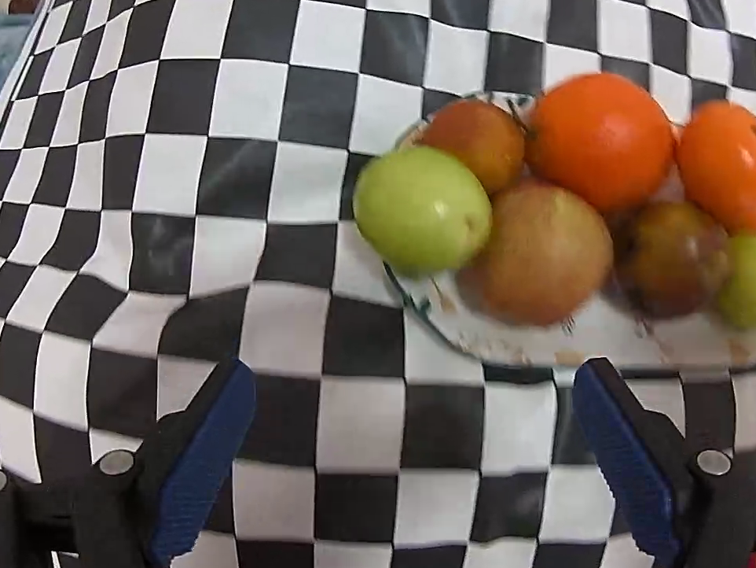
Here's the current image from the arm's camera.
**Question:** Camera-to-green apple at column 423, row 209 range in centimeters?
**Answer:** 19.4 centimetres

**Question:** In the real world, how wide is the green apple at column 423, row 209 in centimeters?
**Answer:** 5.8 centimetres

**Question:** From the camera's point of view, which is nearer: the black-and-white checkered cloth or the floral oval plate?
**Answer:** the black-and-white checkered cloth

